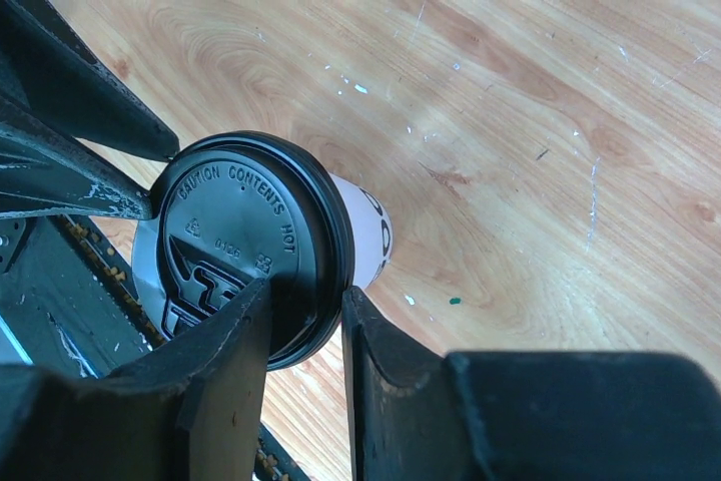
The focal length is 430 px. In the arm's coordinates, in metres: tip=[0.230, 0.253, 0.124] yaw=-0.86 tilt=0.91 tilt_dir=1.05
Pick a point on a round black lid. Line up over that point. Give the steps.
Round black lid: at (254, 222)
Going straight down, the gripper lands at: (306, 290)
Offset right in the picture ≈ -0.014 m
Offset up in the picture ≈ 0.023 m
Picture right, in the arm's axes = (cos(yaw), sin(yaw)) = (cos(-0.86), sin(-0.86)) = (0.652, -0.758)
Picture up, in the arm's axes = (-sin(yaw), cos(yaw)) = (0.758, 0.652)
Move = offset right * picture right + offset up * picture up = -0.014 * (0.652, -0.758) + 0.023 * (0.758, 0.652) = (0.008, 0.026) m
New position = tip + move = (0.230, 0.253) + (0.008, 0.026) = (0.238, 0.279) m
Distance to move = sqrt(0.008^2 + 0.026^2) = 0.027 m
Lined up before the move (within 0.02 m)? 0.027 >= 0.02, so no
